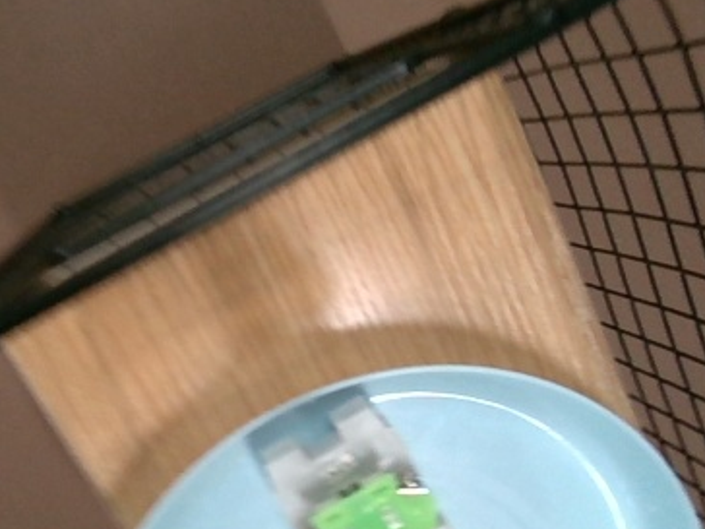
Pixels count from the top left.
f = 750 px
For this image, is the surface at 419,8 less than 20 inches away from the camera? yes
For this image, is the surface at 500,351 less than 20 inches away from the camera? yes
For this image, is the surface at 124,250 less than 2 inches away from the camera? no
For this image, is the surface at 492,380 less than 5 inches away from the camera? no
For this image, is the surface at 206,413 less than 10 inches away from the camera? yes
For this image, is the surface at 508,522 less than 4 inches away from the camera? no
I need to know if the surface at 459,35 is closer than 14 inches to the camera. yes
Say how far the surface at 492,380 is from the surface at 124,250. roughly 5.3 inches
